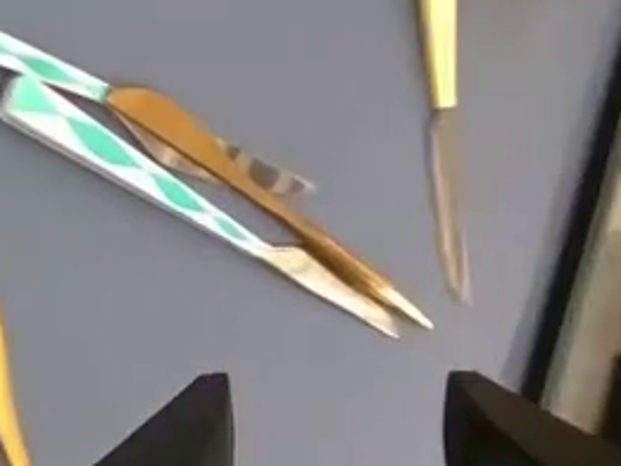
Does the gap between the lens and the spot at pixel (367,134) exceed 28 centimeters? Yes.
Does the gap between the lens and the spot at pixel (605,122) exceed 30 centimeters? Yes.
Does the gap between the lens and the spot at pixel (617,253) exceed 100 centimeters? Yes.
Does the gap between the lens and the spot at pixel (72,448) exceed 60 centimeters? No.
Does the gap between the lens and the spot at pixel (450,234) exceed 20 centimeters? Yes.
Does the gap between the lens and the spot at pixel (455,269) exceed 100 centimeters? No.
